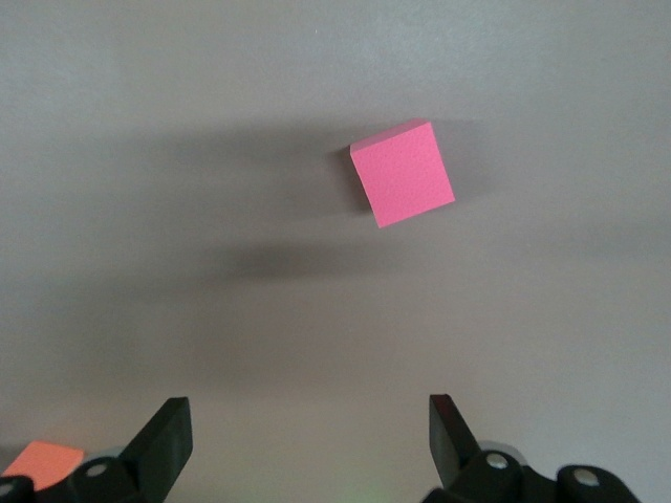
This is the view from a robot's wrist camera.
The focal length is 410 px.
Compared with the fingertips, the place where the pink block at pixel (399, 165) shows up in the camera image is higher.
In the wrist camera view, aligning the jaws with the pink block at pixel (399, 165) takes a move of 2.2 inches to the right and 4.2 inches up.
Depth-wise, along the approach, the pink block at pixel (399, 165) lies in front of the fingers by 5.6 inches.
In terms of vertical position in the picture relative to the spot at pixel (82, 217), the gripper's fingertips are further down.
